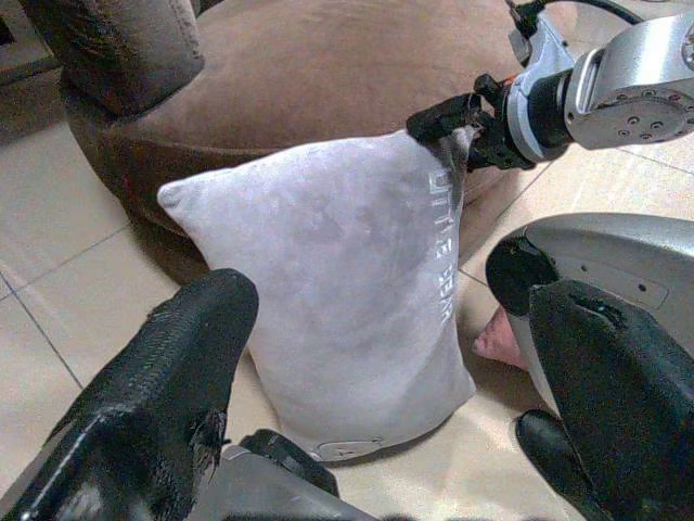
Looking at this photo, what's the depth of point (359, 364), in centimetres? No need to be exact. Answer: approx. 43 cm
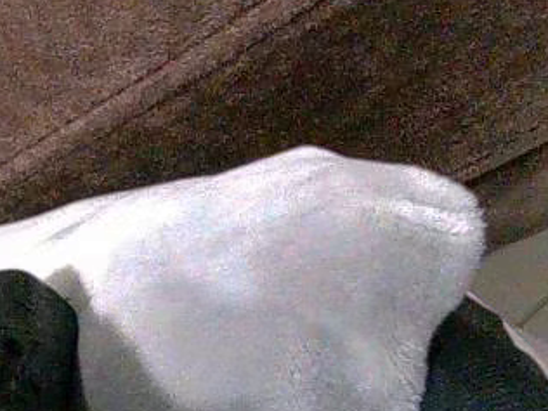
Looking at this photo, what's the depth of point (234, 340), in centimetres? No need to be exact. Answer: approx. 8 cm
